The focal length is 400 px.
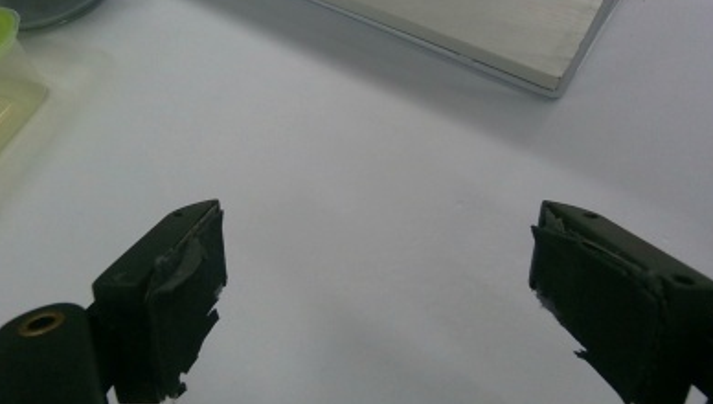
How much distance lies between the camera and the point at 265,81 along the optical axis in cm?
25.7

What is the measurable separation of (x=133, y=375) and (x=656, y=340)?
3.39 inches

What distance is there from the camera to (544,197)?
0.207 m

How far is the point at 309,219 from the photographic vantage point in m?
0.208

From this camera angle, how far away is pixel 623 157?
216 mm

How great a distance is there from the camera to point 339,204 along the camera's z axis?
0.211 m

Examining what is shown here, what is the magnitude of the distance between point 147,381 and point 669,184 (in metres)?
0.243

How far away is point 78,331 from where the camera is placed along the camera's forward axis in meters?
0.059

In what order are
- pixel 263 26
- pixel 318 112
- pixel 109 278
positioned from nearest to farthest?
pixel 109 278 < pixel 318 112 < pixel 263 26

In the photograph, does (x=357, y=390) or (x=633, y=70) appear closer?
(x=357, y=390)

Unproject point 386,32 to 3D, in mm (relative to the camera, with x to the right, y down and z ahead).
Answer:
(20, -115, 270)

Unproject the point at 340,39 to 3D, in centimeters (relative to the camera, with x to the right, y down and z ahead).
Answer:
(-1.1, -11.1, 27.2)

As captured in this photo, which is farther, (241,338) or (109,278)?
(241,338)

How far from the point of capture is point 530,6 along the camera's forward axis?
0.256m

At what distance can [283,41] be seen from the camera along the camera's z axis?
27.5cm

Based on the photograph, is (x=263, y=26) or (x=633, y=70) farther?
(x=263, y=26)

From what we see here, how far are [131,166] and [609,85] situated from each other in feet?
0.940

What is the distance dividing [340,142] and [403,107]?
45mm

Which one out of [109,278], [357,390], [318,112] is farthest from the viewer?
[318,112]

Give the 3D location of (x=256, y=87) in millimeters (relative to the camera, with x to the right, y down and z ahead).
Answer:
(-65, -74, 255)

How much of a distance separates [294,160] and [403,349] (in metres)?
0.116

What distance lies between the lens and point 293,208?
8.32 inches

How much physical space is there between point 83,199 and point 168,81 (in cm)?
9.4
